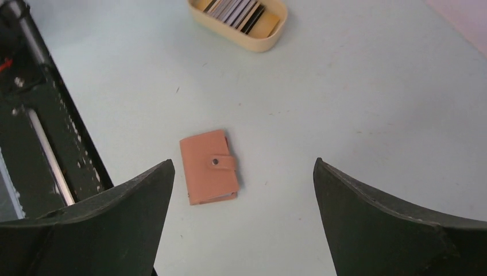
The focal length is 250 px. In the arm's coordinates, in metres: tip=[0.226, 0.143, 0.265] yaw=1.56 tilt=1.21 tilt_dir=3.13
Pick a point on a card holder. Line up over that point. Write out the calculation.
Card holder: at (208, 161)
Spot straight below the gripper: (241, 199)
Gap right in the image ≈ -0.053 m
Gap up in the image ≈ 0.055 m
Image right, in the arm's axes = (cos(yaw), sin(yaw)) = (cos(1.56), sin(1.56)) = (0.011, 1.000)
Image up, in the arm's axes = (-sin(yaw), cos(yaw)) = (-1.000, 0.011)
Move = gap right × image right + gap up × image up = -0.053 × (0.011, 1.000) + 0.055 × (-1.000, 0.011) = (-0.056, -0.052) m
Goal = tip + move = (0.226, 0.143) + (-0.056, -0.052) = (0.170, 0.091) m
Distance to move = √((-0.056)² + (-0.052)²) = 0.076 m
Lined up to begin with (within 0.02 m)? 0.076 ≥ 0.02, so no
